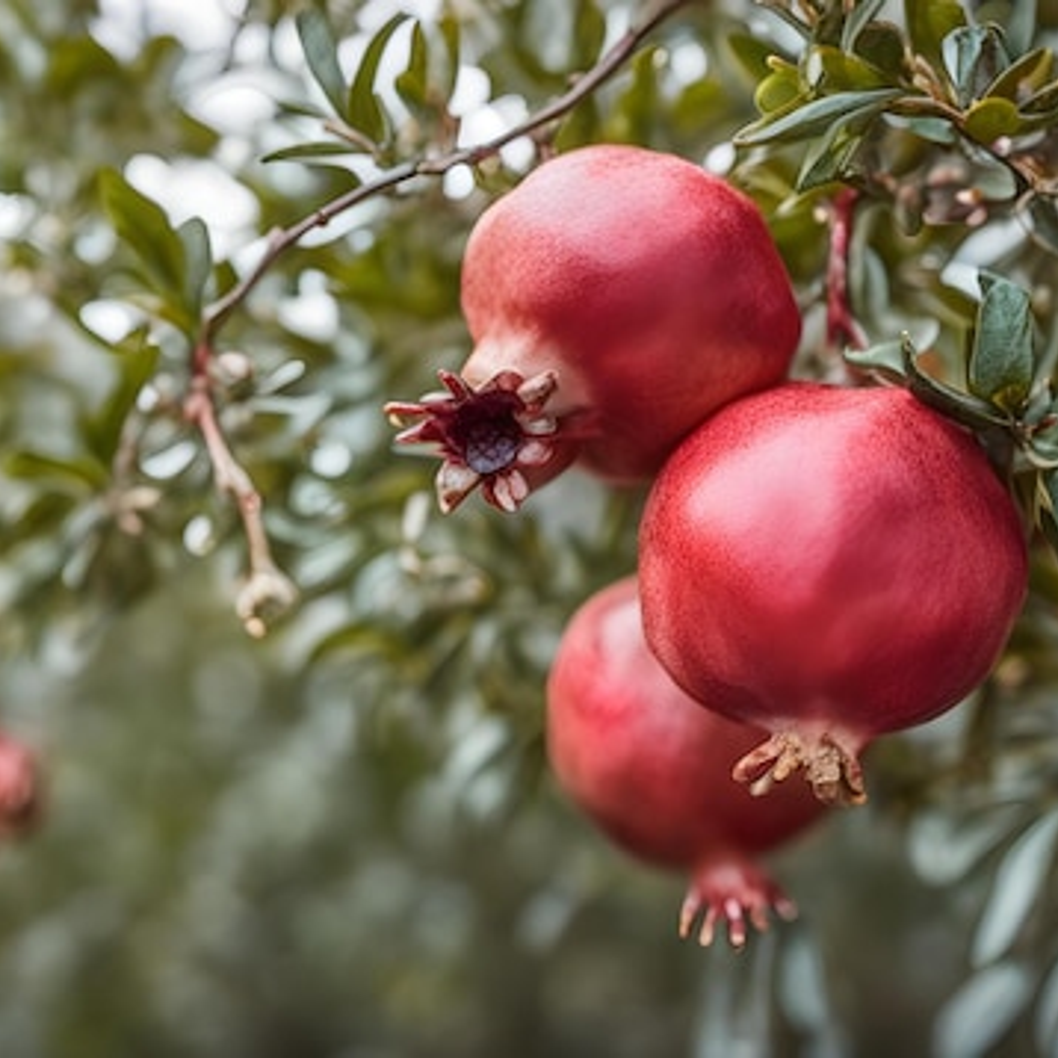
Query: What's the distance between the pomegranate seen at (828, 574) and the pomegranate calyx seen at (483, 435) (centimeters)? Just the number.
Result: 8.6
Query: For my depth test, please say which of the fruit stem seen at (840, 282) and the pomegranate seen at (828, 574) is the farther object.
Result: fruit stem
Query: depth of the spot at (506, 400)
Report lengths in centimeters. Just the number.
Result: 57.1
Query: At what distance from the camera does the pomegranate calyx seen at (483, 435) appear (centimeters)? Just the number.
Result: 57.8
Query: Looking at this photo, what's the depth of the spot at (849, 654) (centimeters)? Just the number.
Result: 54.1
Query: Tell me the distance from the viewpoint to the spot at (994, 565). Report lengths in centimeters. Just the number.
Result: 55.2
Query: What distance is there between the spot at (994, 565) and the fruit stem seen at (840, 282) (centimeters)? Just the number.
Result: 10.1
